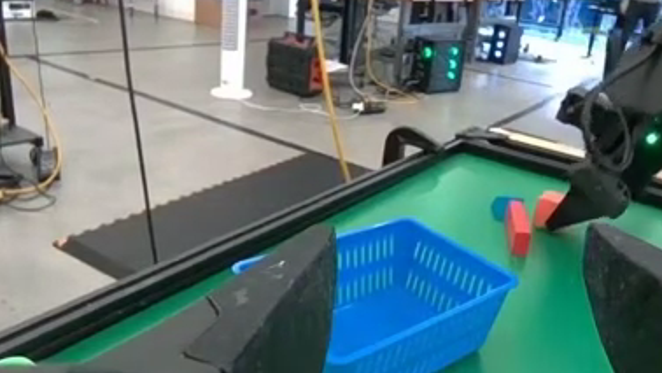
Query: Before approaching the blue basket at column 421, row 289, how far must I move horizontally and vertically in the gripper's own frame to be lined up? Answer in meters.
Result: Left by 0.001 m and down by 0.180 m.
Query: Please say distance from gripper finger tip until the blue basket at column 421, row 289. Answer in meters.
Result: 0.326 m.
